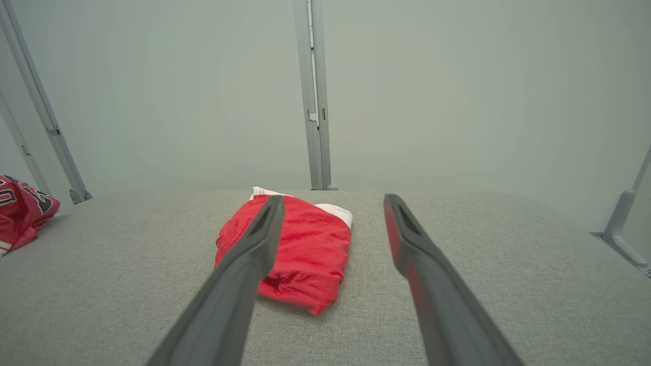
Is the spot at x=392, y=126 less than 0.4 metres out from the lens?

nope

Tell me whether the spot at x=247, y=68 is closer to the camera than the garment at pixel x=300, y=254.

nope

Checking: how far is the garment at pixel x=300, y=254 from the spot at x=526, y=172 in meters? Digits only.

0.819

